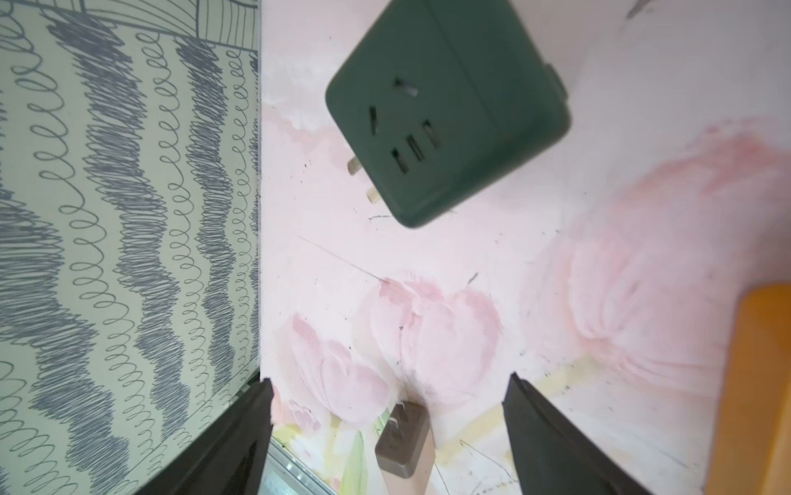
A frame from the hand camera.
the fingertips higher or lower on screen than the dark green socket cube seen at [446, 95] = lower
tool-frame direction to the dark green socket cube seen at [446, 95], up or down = up
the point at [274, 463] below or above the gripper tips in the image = below
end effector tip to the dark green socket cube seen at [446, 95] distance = 90 mm
